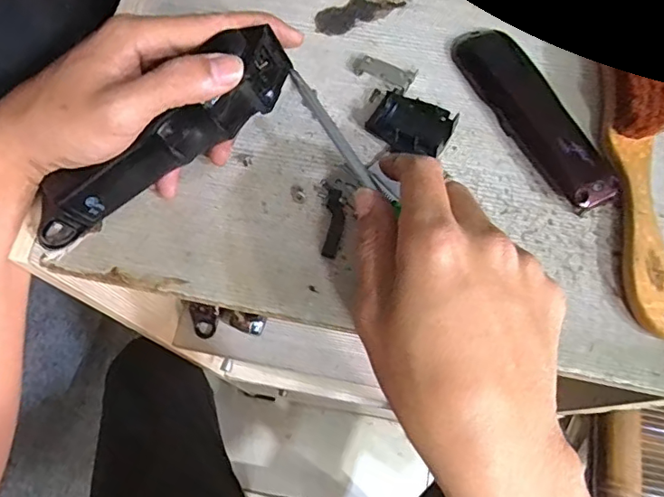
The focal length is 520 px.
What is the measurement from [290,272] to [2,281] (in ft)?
0.553

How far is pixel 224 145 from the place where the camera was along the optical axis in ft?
1.044

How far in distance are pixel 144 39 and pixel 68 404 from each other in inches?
27.29

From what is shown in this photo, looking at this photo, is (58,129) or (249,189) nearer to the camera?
(58,129)

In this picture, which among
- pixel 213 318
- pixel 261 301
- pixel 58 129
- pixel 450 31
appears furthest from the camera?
pixel 213 318

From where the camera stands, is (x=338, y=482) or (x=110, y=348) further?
(x=338, y=482)

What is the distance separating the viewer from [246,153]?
339 millimetres

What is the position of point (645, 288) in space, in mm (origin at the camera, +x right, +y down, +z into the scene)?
(174, 22, 289)

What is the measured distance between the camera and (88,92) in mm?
262

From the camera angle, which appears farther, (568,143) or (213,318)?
(213,318)

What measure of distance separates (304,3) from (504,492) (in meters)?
0.340

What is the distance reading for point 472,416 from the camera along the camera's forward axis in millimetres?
199

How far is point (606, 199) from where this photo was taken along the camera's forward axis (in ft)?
1.037

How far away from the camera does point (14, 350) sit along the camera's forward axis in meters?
0.326

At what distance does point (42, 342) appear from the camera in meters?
0.706

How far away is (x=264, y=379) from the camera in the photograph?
0.821m

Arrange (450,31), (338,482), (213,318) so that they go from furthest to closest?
(338,482)
(213,318)
(450,31)

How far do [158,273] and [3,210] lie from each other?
0.293 feet

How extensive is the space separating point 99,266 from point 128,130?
92 mm

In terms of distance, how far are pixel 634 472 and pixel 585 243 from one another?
1.827 ft

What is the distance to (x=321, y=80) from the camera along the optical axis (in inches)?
14.15

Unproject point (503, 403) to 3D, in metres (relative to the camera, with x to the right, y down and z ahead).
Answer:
(0.066, 0.060, 0.201)

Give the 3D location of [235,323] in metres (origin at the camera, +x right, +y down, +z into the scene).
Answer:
(-0.103, 0.080, 0.557)
